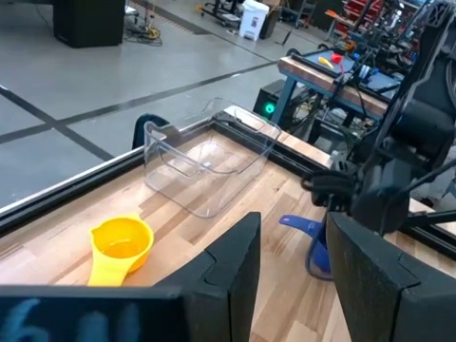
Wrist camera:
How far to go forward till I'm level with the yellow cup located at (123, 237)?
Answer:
263 mm
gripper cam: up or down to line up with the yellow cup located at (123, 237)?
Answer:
down
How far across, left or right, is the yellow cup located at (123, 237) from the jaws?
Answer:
left: 210 mm
